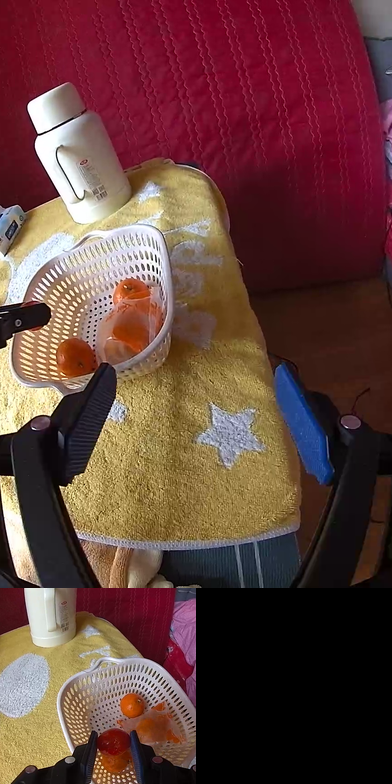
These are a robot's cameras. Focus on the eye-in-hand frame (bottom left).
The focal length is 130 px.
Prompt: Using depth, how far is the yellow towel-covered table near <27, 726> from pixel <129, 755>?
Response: 6.4 in

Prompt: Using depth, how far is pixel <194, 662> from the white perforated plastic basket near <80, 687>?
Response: 39.0 in

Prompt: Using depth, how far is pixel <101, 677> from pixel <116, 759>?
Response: 4.4 in

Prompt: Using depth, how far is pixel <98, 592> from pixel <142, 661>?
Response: 27.7 in

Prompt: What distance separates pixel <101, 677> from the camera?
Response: 7.6 in

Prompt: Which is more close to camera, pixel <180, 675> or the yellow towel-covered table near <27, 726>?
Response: the yellow towel-covered table near <27, 726>

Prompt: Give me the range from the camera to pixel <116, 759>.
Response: 5.4 in

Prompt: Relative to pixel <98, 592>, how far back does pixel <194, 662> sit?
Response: 5.8 in

